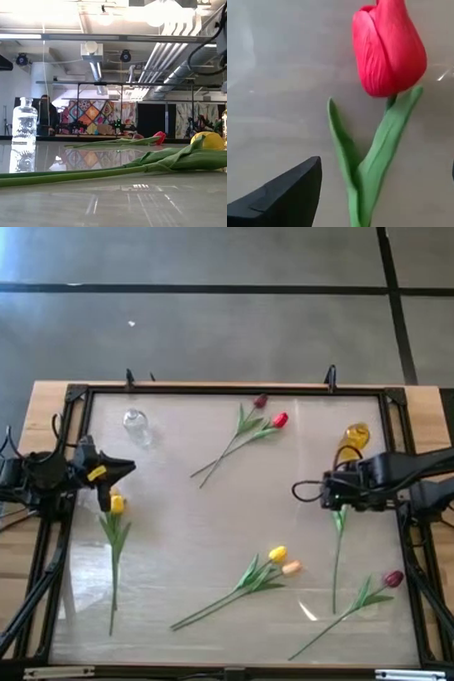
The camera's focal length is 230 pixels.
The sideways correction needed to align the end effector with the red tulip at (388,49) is 0.3cm left.
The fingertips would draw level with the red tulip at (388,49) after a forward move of 0.8cm.
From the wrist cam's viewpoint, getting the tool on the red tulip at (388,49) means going up.
